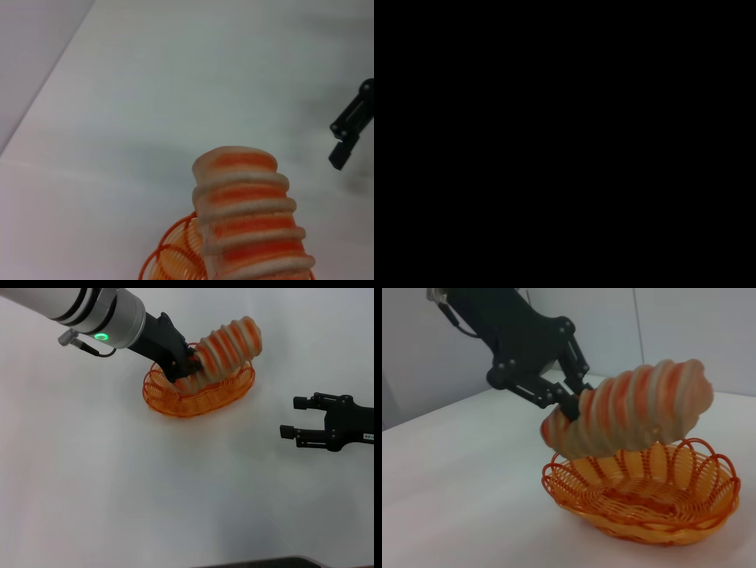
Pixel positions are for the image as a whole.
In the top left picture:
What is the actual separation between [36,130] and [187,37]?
265mm

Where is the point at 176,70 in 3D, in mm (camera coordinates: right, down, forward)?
(-10, -104, 518)

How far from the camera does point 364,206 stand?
1.176 ft

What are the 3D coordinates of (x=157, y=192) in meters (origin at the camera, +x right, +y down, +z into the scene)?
(-0.029, 0.057, 0.398)

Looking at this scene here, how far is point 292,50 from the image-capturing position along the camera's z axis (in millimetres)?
513

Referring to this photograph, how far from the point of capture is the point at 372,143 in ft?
1.32

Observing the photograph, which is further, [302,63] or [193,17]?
[193,17]

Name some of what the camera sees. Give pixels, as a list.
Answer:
- bread [249,215]

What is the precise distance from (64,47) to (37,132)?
0.17m

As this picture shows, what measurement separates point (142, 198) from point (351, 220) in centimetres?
21.5

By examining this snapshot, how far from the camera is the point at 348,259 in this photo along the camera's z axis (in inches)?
12.97

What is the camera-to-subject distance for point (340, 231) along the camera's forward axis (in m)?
0.35

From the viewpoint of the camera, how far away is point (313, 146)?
40.9 centimetres

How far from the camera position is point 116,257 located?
1.178 ft

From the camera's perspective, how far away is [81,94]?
0.51 meters

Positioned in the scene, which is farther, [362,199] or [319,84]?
[319,84]

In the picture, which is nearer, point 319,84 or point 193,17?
point 319,84

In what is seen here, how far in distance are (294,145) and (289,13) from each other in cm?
26.0
